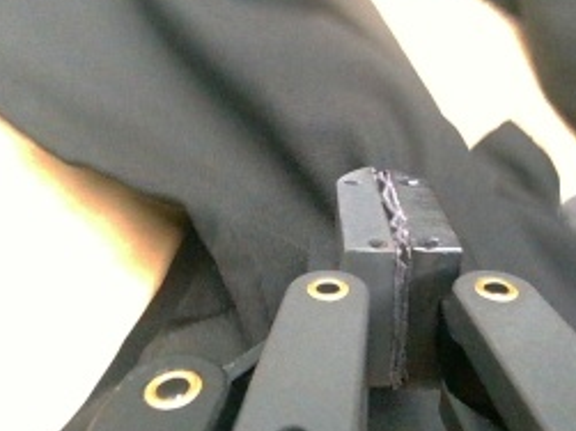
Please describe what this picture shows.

The picture shows a dark grey mechanical gripper with brass-coloured rings at its joints positioned over a piece of black material lying on a pale, brightly lit surface.

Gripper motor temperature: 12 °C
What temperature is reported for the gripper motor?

The reported gripper motor temperature is 12 °C.

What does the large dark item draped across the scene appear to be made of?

It appears to be made of woven or knitted fabric.

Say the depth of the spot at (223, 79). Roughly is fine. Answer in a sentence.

The camera is 19 centimetres from the spot at (223, 79).

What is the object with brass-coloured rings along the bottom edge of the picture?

A robotic gripper

